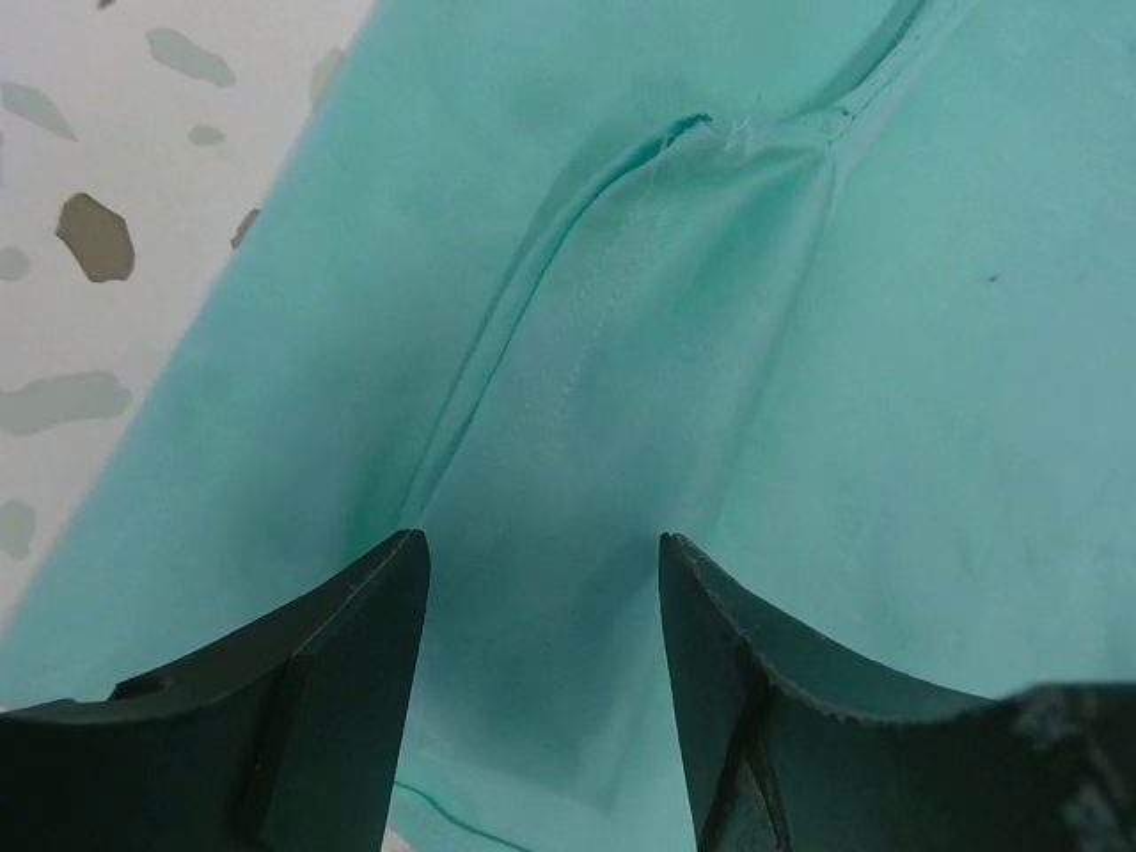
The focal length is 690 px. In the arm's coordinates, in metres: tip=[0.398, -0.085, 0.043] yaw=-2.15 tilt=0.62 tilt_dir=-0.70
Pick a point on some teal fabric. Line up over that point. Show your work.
Teal fabric: pixel (764, 279)
Going straight down, the gripper lands at: (537, 514)
Gap right in the image: about 0.054 m
Gap up in the image: about 0.056 m
Image right, in the arm's axes = (cos(yaw), sin(yaw)) = (cos(-2.15), sin(-2.15)) = (-0.547, -0.837)
Image up, in the arm's axes = (-sin(yaw), cos(yaw)) = (0.837, -0.547)
Move = gap right * image right + gap up * image up = 0.054 * (-0.547, -0.837) + 0.056 * (0.837, -0.547) = (0.017, -0.076) m
New position = tip + move = (0.398, -0.085) + (0.017, -0.076) = (0.415, -0.161) m
Length of the move = sqrt(0.017^2 + (-0.076)^2) = 0.078 m
Lined up already (within 0.02 m)? 0.078 >= 0.02, so no
